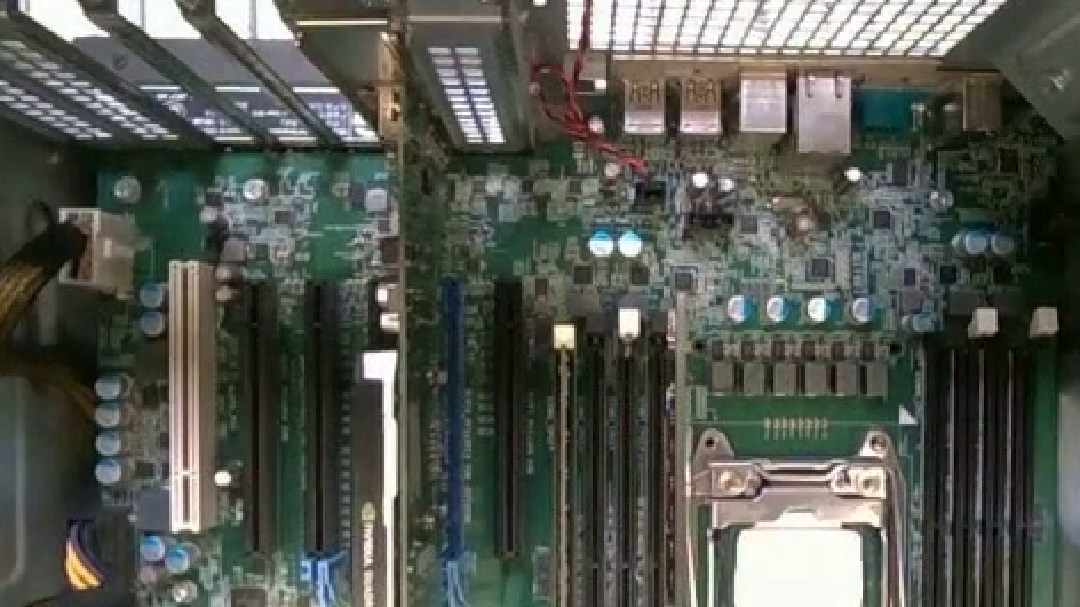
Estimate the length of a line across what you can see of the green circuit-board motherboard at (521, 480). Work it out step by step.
True size: about 30.8 cm
Edges: (130, 513), (1052, 437)
Apparent size = sqrt((1052 - 130)^2 + (513 - 437)^2) = 925 px
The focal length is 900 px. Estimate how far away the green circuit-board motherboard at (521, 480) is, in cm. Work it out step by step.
Distance = focal length * true size / apparent size = 900 * 30.8 / 925 = 30.0 cm
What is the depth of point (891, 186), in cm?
30.3
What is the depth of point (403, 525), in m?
0.229
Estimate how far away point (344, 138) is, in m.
0.286
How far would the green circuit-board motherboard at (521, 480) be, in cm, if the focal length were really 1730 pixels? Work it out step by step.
Distance = focal length * true size / apparent size = 1730 * 30.8 / 925 = 57.6 cm
